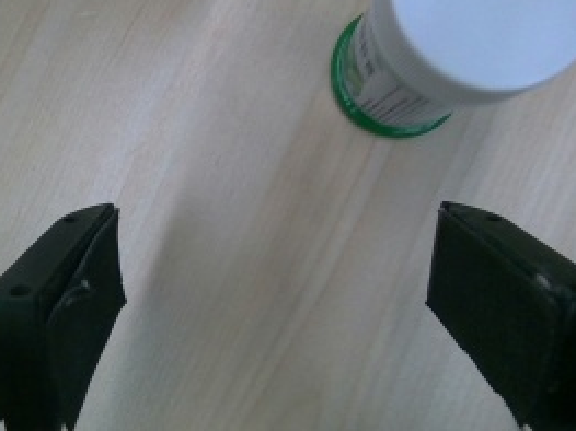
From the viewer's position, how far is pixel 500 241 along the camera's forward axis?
87 mm

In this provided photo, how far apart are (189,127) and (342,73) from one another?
0.046 m

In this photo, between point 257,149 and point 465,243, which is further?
point 257,149

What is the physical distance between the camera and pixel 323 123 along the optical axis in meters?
0.142

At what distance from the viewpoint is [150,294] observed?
13.5 cm

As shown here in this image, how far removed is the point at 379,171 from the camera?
5.70 inches

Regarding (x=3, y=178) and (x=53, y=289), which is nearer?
(x=53, y=289)

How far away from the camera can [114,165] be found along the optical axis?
0.438 ft

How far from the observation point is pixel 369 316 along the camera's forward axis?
0.145 m

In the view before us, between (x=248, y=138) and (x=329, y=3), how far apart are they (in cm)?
4.7

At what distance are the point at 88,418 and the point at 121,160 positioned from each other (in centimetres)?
7.6

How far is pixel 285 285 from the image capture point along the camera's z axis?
0.141 m

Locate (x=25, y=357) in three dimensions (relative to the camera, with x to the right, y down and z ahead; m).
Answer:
(-0.037, 0.020, 0.062)

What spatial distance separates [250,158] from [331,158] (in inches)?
0.94

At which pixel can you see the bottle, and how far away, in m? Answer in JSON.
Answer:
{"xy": [469, 33], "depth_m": 0.089}

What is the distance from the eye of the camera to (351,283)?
0.144m

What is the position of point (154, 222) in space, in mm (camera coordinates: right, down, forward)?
(-39, 2, 135)

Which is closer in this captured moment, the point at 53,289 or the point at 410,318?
the point at 53,289
